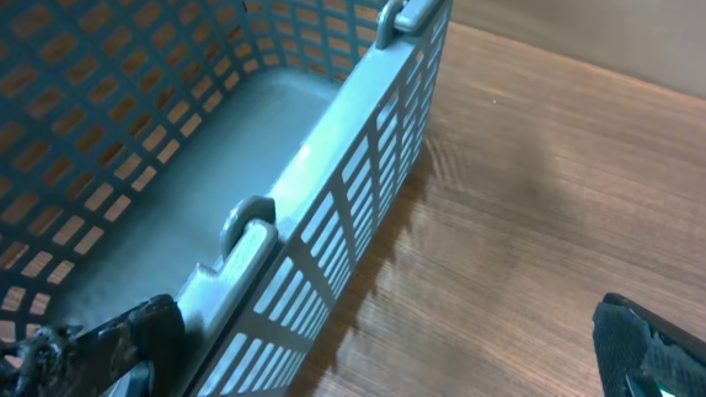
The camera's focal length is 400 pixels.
Operator check: the grey plastic lattice basket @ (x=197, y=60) left or right of TCP?
A. right
B. left
B.
Along the gripper's forward direction, how far do the fingertips have left to the grey plastic lattice basket?
A. 8.1 inches
B. 13.7 inches
B.
